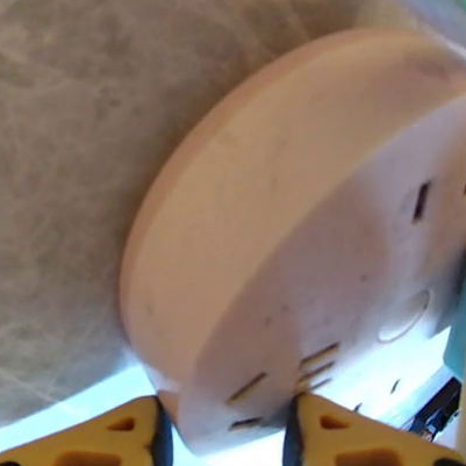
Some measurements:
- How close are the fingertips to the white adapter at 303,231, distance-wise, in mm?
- 49 millimetres.
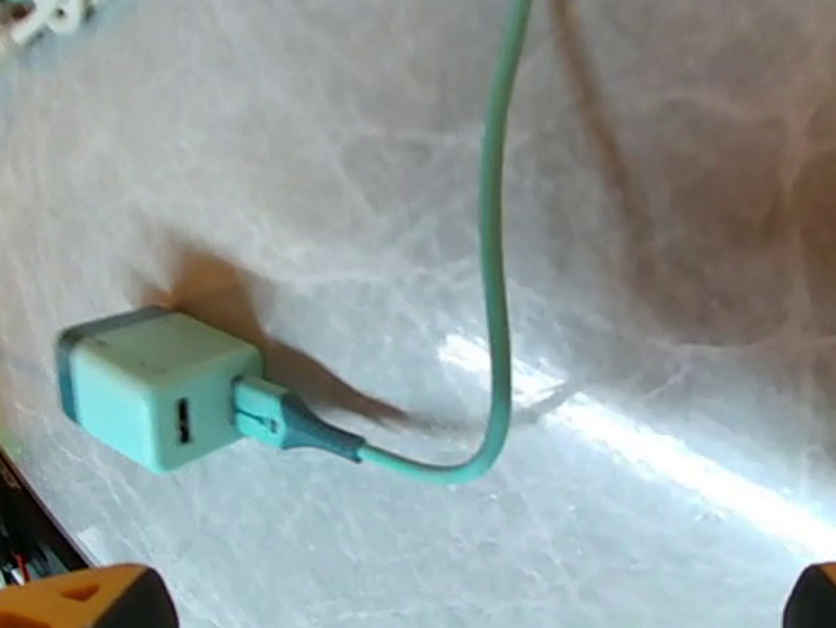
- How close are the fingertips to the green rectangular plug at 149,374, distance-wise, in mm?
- 102 millimetres.
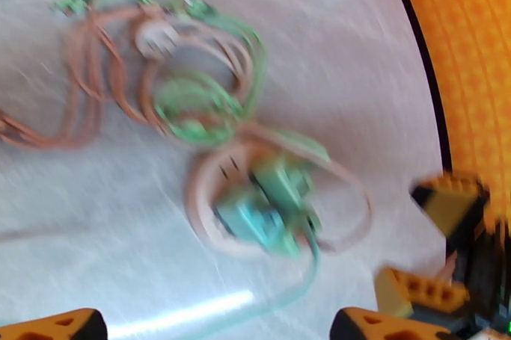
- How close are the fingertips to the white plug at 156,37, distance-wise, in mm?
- 262 millimetres.
